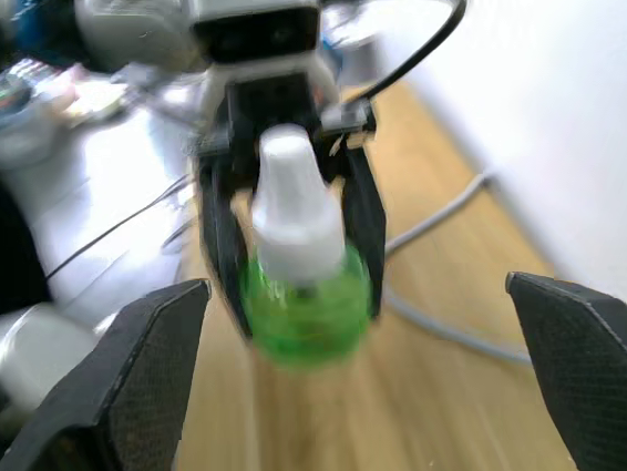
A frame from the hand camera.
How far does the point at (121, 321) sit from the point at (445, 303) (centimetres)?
Around 27.1cm
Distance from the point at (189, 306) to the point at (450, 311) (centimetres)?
Around 25.0cm
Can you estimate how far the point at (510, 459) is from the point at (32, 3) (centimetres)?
Around 37.2cm
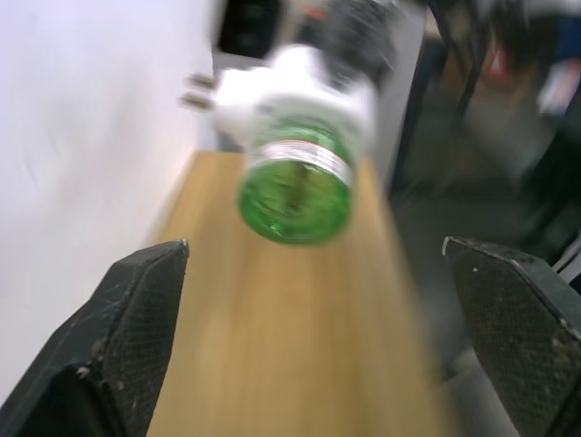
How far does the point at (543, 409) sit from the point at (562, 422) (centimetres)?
Around 0.3cm
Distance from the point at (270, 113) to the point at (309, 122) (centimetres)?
Around 1.8cm
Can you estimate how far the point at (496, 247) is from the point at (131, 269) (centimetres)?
Around 8.3cm
